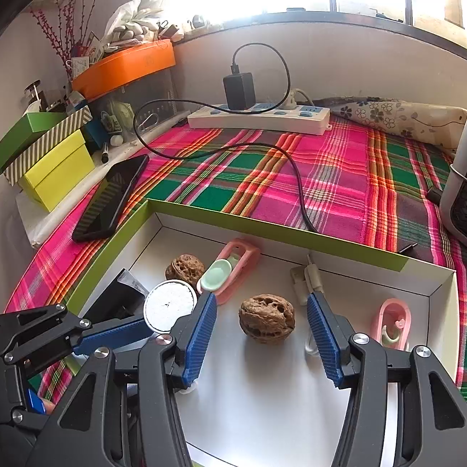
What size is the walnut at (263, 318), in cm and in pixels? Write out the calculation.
Physical size ~ 2.9 cm
Endpoints: (239, 319), (294, 317)
Apparent size = sqrt((294 - 239)**2 + (319 - 317)**2) = 55 px
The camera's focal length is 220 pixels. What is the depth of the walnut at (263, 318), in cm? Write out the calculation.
Distance = focal length * physical size / apparent size = 220 * 2.9 / 55 = 11.6 cm
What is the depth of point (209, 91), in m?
0.43
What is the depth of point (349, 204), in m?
0.19
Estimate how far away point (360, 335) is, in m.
0.08
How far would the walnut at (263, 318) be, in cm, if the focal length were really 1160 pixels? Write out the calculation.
Distance = focal length * physical size / apparent size = 1160 * 2.9 / 55 = 61.2 cm
